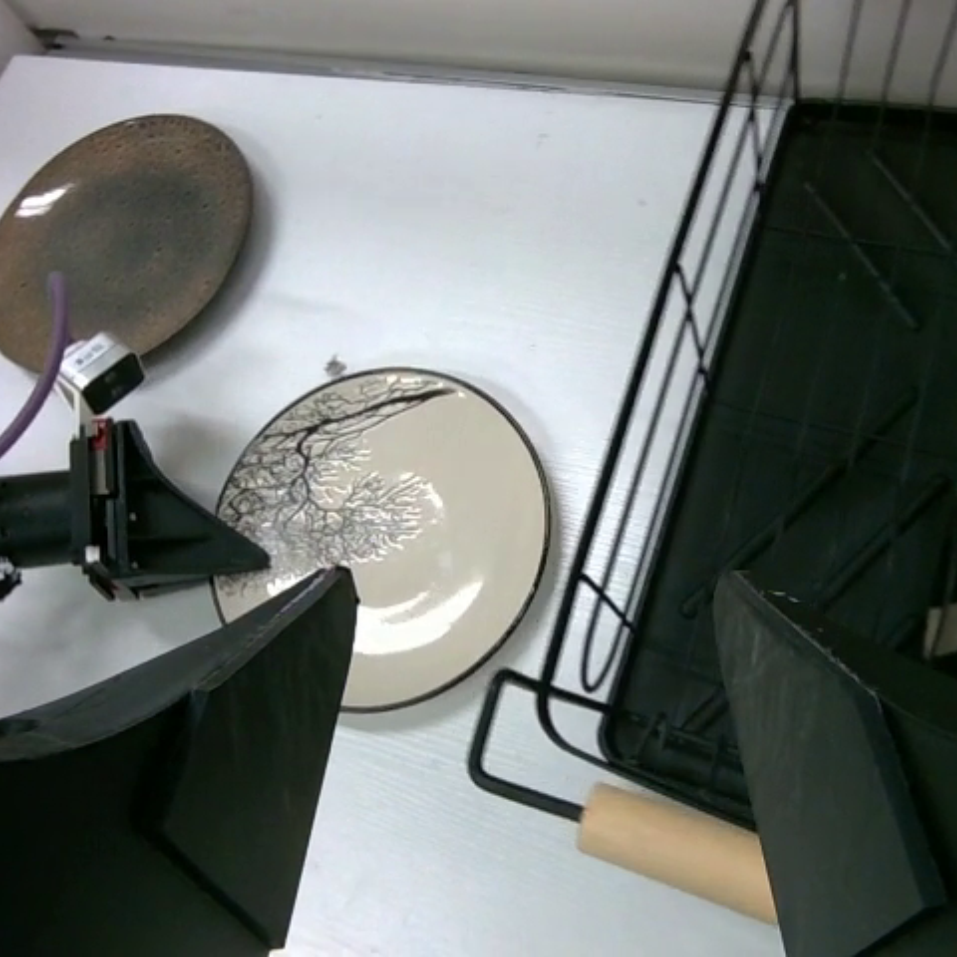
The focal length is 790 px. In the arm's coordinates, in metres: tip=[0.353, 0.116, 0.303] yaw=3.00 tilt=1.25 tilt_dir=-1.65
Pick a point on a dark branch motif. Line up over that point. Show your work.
Dark branch motif: at (302, 497)
Spot straight below the gripper: (635, 717)
Error right in the image ≈ -0.209 m
Error up in the image ≈ 0.142 m
Image right, in the arm's axes = (cos(yaw), sin(yaw)) = (cos(3.00), sin(3.00)) = (-0.990, 0.141)
Image up, in the arm's axes = (-sin(yaw), cos(yaw)) = (-0.141, -0.990)
Move = error right × image right + error up × image up = -0.209 × (-0.990, 0.141) + 0.142 × (-0.141, -0.990) = (0.187, -0.170) m
New position = tip + move = (0.353, 0.116) + (0.187, -0.170) = (0.540, -0.054) m
Length of the move = √(0.187² + (-0.170)²) = 0.253 m
Lined up already (within 0.02 m)? 0.253 ≥ 0.02, so no
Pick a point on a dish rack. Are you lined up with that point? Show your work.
Dish rack: at (912, 164)
Spot straight below the gripper: (635, 717)
Error right in the image ≈ 0.183 m
Error up in the image ≈ 0.316 m
Image right, in the arm's axes = (cos(yaw), sin(yaw)) = (cos(3.00), sin(3.00)) = (-0.990, 0.141)
Image up, in the arm's axes = (-sin(yaw), cos(yaw)) = (-0.141, -0.990)
Move = error right × image right + error up × image up = 0.183 × (-0.990, 0.141) + 0.316 × (-0.141, -0.990) = (-0.226, -0.287) m
New position = tip + move = (0.353, 0.116) + (-0.226, -0.287) = (0.127, -0.171) m
Length of the move = √((-0.226)² + (-0.287)²) = 0.365 m
Lined up (within 0.02 m)? 0.365 ≥ 0.02, so no
